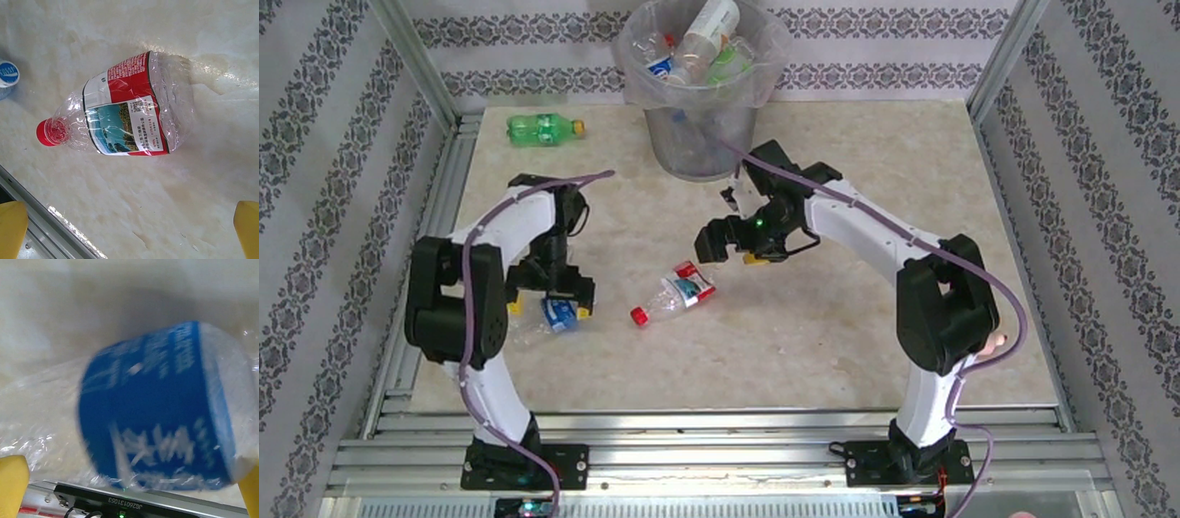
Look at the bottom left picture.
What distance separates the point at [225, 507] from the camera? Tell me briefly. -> The distance from the camera to the point at [225, 507] is 227 millimeters.
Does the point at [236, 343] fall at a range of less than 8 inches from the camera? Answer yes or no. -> Yes
